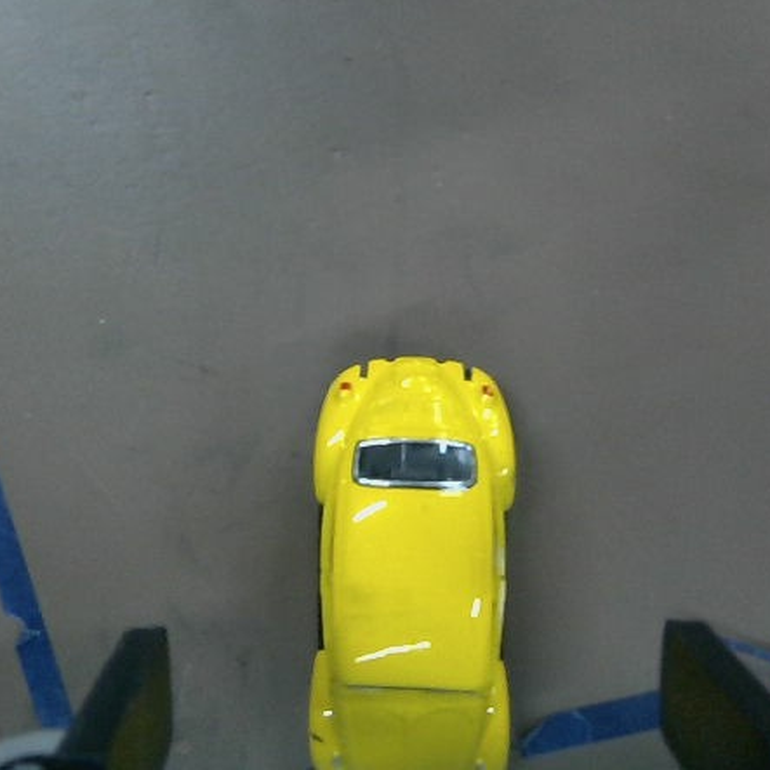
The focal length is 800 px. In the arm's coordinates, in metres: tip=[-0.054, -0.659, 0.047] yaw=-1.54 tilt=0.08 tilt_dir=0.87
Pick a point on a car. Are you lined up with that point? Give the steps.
Car: pixel (414, 438)
Going straight down, the gripper lands at: (411, 631)
Offset right in the picture ~ 0.001 m
Offset up in the picture ~ 0.040 m
Picture right, in the arm's axes = (cos(yaw), sin(yaw)) = (cos(-1.54), sin(-1.54)) = (0.031, -1.000)
Picture up, in the arm's axes = (-sin(yaw), cos(yaw)) = (1.000, 0.031)
Move = offset right * picture right + offset up * picture up = 0.001 * (0.031, -1.000) + 0.040 * (1.000, 0.031) = (0.040, 0.000) m
Goal = tip + move = (-0.054, -0.659) + (0.040, 0.000) = (-0.014, -0.659) m
Length of the move = sqrt(0.040**2 + 0.000**2) = 0.040 m
Lined up (within 0.02 m)? 0.040 >= 0.02, so no
